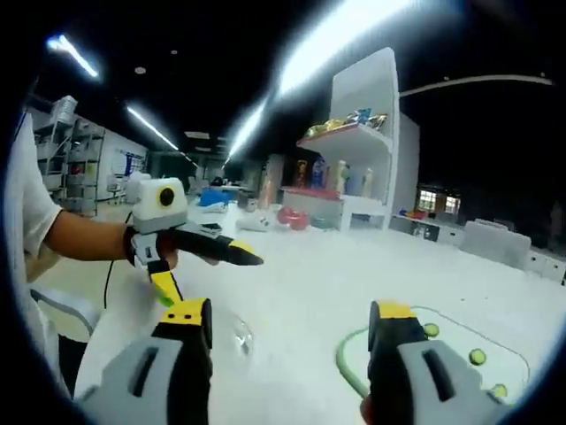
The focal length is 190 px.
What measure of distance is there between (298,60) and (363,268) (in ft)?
7.846

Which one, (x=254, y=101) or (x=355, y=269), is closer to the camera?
(x=355, y=269)

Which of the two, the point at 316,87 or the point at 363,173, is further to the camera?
the point at 316,87

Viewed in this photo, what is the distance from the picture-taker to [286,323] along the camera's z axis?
0.694 ft

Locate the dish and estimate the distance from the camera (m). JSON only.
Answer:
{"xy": [234, 335], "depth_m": 0.175}

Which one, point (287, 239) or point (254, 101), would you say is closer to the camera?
point (287, 239)

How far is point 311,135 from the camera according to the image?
129.6 cm

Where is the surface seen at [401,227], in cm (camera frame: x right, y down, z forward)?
(165.5, 22.7, 251.8)

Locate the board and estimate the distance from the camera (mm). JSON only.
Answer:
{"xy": [351, 364], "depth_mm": 138}

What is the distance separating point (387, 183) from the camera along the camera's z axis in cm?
97.0

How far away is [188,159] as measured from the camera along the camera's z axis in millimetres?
5628

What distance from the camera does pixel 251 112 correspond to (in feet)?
13.661

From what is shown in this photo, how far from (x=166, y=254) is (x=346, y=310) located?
0.270 meters

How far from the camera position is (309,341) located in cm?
18.1

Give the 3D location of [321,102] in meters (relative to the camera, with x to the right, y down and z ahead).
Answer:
(0.583, -2.270, 3.313)

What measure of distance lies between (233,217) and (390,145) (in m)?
0.948

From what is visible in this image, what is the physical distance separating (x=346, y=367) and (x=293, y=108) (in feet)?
14.522

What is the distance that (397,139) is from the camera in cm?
95.1

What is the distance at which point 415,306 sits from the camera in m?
0.240
